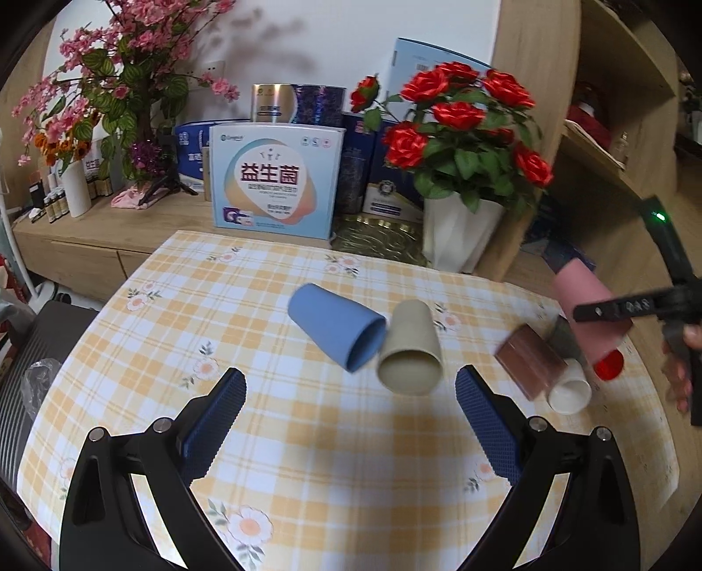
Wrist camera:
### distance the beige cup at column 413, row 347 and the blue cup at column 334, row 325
8.4 cm

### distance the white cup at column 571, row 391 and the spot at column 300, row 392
38.2 cm

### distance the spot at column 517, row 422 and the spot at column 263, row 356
28.4 cm

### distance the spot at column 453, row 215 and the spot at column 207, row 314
43.7 cm

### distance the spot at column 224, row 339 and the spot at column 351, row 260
26.9 cm

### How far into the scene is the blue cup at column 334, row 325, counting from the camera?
28.1 cm

